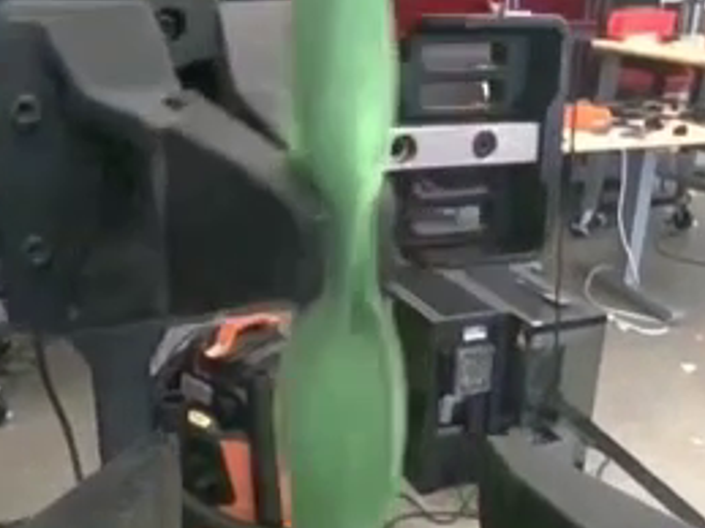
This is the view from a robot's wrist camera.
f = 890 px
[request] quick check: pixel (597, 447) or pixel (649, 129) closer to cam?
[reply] Pixel (597, 447) sits closer.
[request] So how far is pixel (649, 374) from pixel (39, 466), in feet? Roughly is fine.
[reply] Roughly 7ft.
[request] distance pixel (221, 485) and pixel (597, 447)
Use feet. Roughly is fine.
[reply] Estimated: 4ft.
